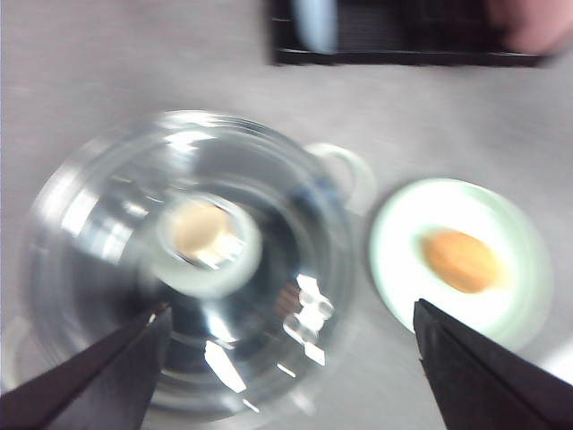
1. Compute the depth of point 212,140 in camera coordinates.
About 0.351 meters from the camera.
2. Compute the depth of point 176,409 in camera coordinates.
About 0.282 meters from the camera.
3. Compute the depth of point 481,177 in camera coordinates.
About 0.535 meters from the camera.
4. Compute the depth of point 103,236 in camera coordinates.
About 0.352 meters from the camera.
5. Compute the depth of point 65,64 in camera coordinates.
About 0.501 meters from the camera.
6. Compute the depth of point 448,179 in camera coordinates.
About 0.516 meters from the camera.
